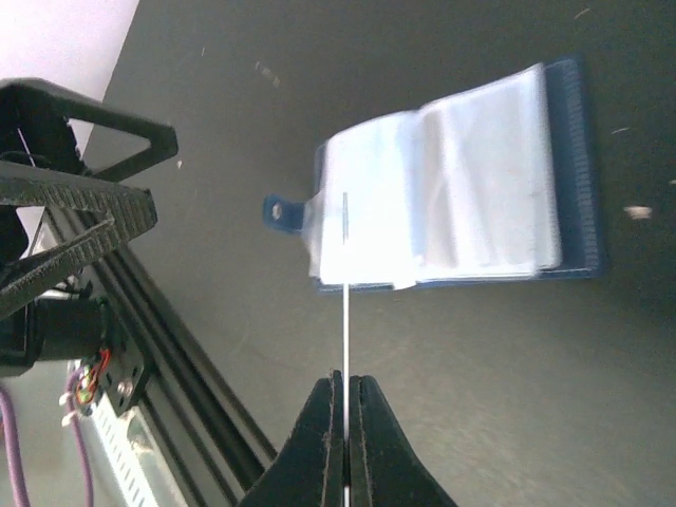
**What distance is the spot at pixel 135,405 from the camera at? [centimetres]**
approx. 38.1cm

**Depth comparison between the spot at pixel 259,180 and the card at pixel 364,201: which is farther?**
the spot at pixel 259,180

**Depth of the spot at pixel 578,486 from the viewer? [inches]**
approx. 6.6in

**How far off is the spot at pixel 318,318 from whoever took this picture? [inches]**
approx. 10.4in

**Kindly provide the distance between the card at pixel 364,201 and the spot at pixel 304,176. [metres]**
approx. 0.067m

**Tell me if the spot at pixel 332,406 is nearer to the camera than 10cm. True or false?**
true

